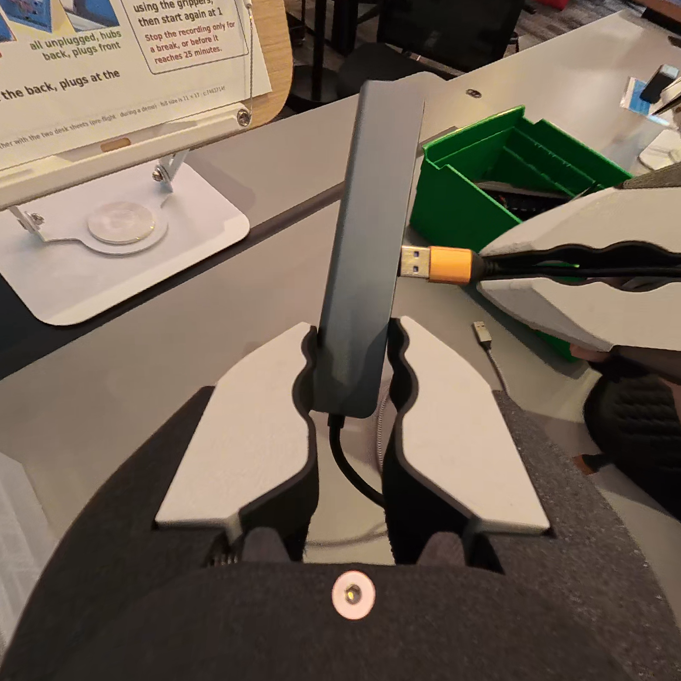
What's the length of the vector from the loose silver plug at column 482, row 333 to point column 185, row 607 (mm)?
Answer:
383
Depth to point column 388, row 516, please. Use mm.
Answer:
276
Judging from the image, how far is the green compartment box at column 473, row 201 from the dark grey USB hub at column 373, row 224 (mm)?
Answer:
279
